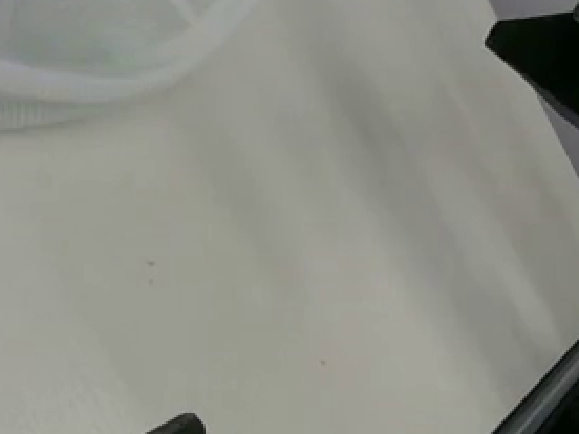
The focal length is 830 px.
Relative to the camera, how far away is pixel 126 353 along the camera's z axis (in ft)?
1.111

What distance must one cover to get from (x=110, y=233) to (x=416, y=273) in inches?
7.94

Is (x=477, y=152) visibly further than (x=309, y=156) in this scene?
Yes

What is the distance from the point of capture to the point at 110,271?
0.351 meters

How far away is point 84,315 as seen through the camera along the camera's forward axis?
1.098 ft

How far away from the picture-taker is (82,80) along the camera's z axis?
314 mm

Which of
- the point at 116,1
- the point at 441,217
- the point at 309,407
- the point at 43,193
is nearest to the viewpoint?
the point at 116,1

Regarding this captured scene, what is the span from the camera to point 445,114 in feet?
1.975

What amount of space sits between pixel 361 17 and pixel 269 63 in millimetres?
120

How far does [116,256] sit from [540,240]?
0.378m

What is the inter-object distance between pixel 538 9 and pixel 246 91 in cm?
43.0

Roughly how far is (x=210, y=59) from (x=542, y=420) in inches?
11.77

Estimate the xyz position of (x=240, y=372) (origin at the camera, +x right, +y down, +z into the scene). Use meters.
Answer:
(-0.022, 0.069, 0.372)

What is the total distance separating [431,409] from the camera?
1.473ft

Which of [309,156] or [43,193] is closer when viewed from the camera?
[43,193]

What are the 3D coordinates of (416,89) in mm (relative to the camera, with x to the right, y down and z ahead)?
(89, -89, 586)

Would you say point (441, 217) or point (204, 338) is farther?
point (441, 217)

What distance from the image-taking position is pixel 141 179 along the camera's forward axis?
384mm

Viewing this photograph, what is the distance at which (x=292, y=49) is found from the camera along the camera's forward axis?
0.505m

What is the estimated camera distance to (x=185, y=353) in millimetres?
357

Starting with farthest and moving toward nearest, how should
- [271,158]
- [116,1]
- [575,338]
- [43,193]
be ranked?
[575,338], [271,158], [43,193], [116,1]

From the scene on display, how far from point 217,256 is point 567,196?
0.409 meters

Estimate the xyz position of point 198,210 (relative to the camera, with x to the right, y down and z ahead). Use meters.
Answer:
(-0.041, -0.002, 0.398)
